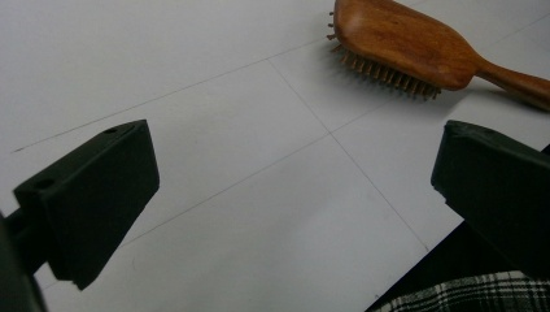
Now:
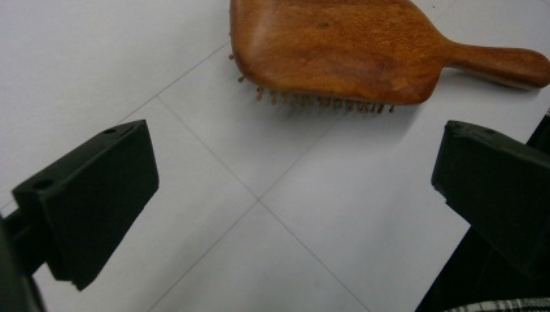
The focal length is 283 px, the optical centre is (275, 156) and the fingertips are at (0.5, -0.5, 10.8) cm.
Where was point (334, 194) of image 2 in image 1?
[385, 143]
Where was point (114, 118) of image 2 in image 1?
[236, 65]
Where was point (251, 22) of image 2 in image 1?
[349, 11]
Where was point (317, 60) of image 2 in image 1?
[388, 40]
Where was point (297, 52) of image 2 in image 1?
[376, 32]
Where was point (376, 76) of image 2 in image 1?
[427, 60]
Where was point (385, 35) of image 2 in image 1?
[435, 39]
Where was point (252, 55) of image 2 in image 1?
[348, 27]
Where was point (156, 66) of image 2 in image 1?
[269, 43]
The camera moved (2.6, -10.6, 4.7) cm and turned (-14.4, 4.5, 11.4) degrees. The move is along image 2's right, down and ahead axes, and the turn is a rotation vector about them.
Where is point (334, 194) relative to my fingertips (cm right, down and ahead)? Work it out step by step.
In image 1: (385, 143)
Lens distortion: small
Corrected for the turn = (385, 143) rotated by (14.4, -4.5, -11.4) degrees = (353, 51)
Parallax in y = 51 - 194 = -143 px
Pixels from centre = 51 - 156 = -105 px
Depth = (focal length × move down - pixels from centre × move ahead) / parallax = (283 × (-10.6) - (-105) × 4.7) / (-143) = (-2999.8 - (-493.5)) / (-143) = -2506.3 / (-143) = 17.5 cm
Right of the camera = (x - centre x) × depth / focal length = (334 - 275) × 17.5 / 283 = 3.6 cm
Down from the camera = (y - centre y) × depth / focal length = (194 - 156) × 17.5 / 283 = 2.3 cm
Offset = (right, down, depth) - fingertips = (3.6, 2.3, 17.5) - (0.5, -0.5, 10.8) = (3.1, 2.8, 6.7) cm
Between the fingers? no
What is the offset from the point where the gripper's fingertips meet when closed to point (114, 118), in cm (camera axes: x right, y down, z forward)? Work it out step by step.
In image 1: (236, 65)
Lens distortion: small
Corrected for the turn = (236, 65) rotated by (14.4, -4.5, -11.4) degrees = (179, -11)
Parallax in y = -11 - 118 = -129 px
Pixels from centre = -11 - 156 = -167 px
Depth = (focal length × move down - pixels from centre × move ahead) / parallax = (283 × (-10.6) - (-167) × 4.7) / (-129) = (-2999.8 - (-784.9)) / (-129) = -2214.9 / (-129) = 17.2 cm
Right of the camera = (x - centre x) × depth / focal length = (114 - 275) × 17.2 / 283 = -9.8 cm
Down from the camera = (y - centre y) × depth / focal length = (118 - 156) × 17.2 / 283 = -2.3 cm
Offset = (right, down, depth) - fingertips = (-9.8, -2.3, 17.2) - (0.5, -0.5, 10.8) = (-10.3, -1.8, 6.4) cm
Between the fingers? no
